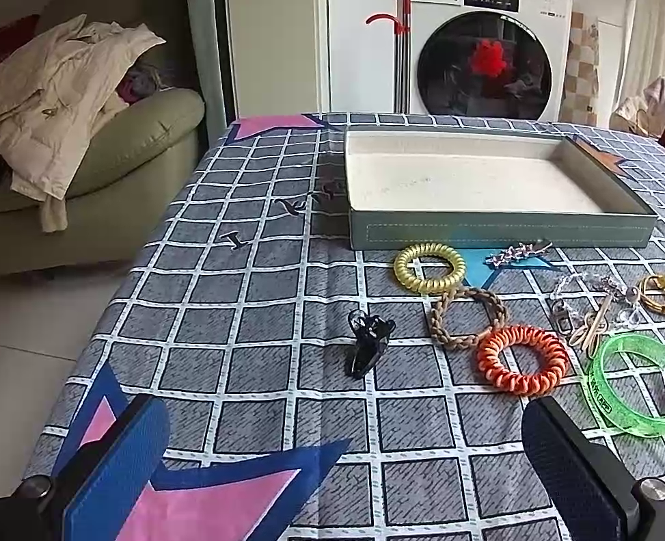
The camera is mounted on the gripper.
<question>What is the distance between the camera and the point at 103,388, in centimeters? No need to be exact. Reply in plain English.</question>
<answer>The point at 103,388 is at a depth of 22 centimeters.</answer>
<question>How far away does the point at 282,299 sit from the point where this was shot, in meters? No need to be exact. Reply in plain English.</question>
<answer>The point at 282,299 has a depth from the camera of 0.29 meters.</answer>
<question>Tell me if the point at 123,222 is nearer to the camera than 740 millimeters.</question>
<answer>No</answer>
